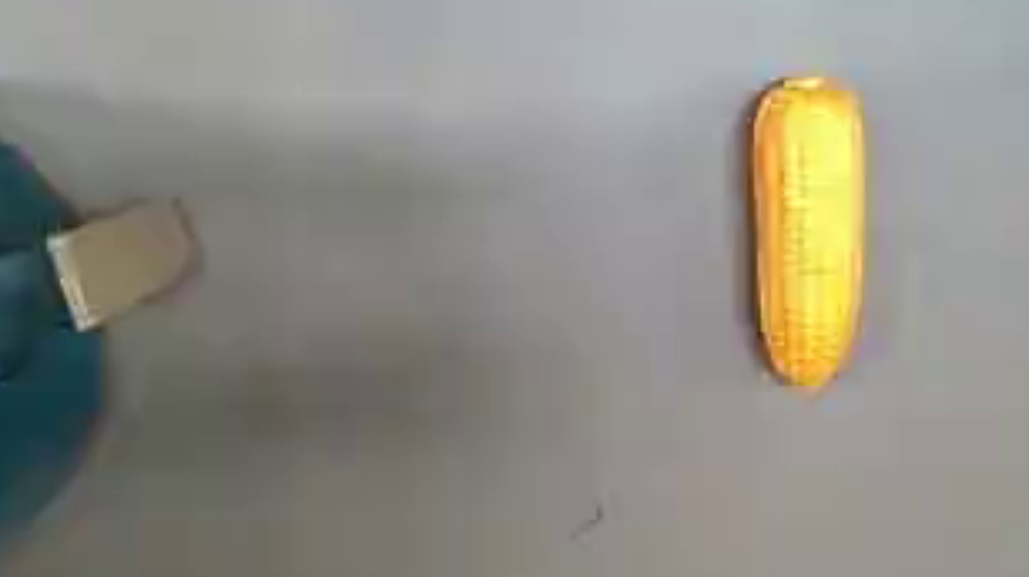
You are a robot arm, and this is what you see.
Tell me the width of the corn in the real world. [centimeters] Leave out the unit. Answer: 4.5
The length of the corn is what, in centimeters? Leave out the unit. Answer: 13.5
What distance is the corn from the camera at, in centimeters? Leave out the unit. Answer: 53.6
